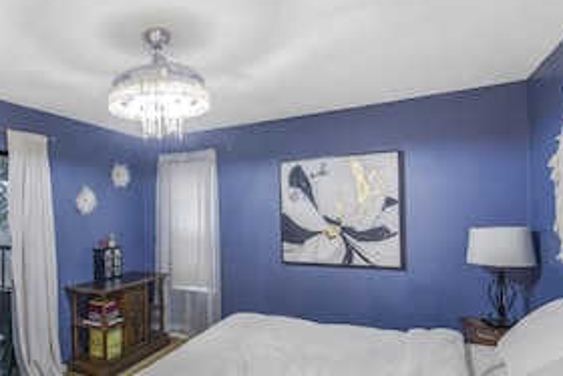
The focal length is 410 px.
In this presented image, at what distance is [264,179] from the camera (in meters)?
4.16

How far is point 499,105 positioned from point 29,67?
3.41 meters

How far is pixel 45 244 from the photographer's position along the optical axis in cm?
298

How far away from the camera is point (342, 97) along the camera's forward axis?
3.60 m

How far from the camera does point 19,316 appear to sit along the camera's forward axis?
2.73 m

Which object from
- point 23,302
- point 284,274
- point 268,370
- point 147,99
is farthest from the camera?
point 284,274

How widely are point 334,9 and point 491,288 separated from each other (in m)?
2.59

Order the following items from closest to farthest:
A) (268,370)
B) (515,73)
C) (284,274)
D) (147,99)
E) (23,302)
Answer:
(147,99) < (268,370) < (23,302) < (515,73) < (284,274)

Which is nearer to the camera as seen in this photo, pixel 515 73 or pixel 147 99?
pixel 147 99

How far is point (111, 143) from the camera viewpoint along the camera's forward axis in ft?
13.2

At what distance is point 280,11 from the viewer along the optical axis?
1991 mm

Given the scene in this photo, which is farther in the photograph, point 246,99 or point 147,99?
point 246,99

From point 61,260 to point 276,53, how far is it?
2.56 m

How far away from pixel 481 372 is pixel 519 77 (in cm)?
218

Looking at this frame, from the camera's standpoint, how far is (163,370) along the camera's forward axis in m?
1.98

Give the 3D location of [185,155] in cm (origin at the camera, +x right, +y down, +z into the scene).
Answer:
(-112, -34, 432)

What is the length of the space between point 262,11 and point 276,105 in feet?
5.54

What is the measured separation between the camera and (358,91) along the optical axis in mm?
3470

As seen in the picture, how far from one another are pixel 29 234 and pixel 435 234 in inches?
131

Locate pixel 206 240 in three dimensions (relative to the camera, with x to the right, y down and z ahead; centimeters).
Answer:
(-88, 57, 422)

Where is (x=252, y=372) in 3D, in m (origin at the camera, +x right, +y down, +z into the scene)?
(-0.20, 0.99, 2.14)

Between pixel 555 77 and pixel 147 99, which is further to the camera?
pixel 555 77

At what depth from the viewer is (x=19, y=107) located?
2.93m
